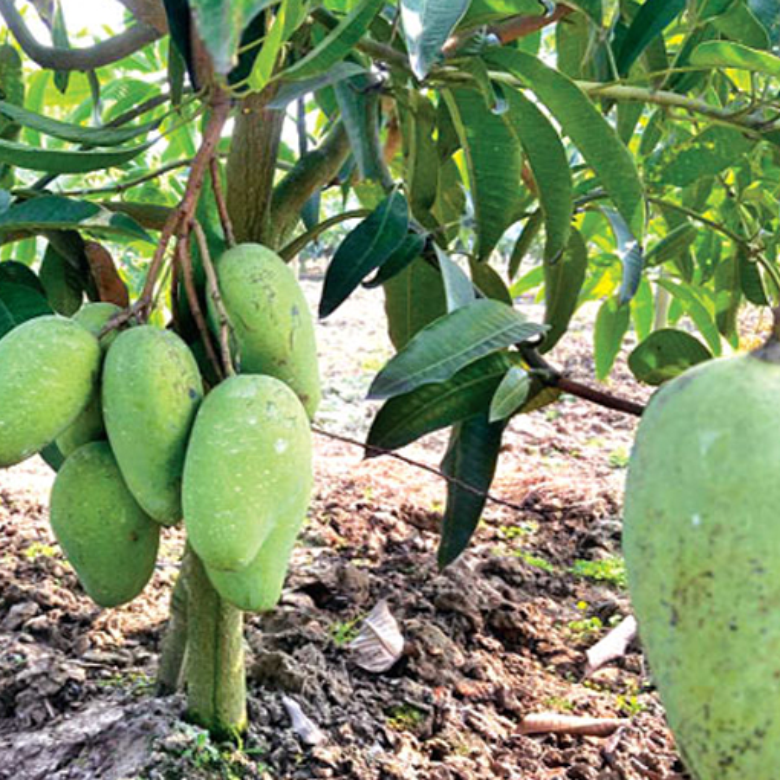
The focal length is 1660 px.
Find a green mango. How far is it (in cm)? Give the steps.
Location: (150, 413)
Opposite edges: (146, 326), (158, 522)
Apparent size = sqrt((158 - 146)**2 + (522 - 326)**2) = 196 px
Actual size ~ 11.6 cm
Distance from the camera = focal length * actual size / apparent size = 1660 * 11.6 / 196 = 98.2 cm
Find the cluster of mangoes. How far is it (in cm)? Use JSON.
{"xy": [162, 433], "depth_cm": 97.4}
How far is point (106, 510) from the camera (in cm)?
104.0
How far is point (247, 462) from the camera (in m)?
0.926
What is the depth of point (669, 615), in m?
0.724
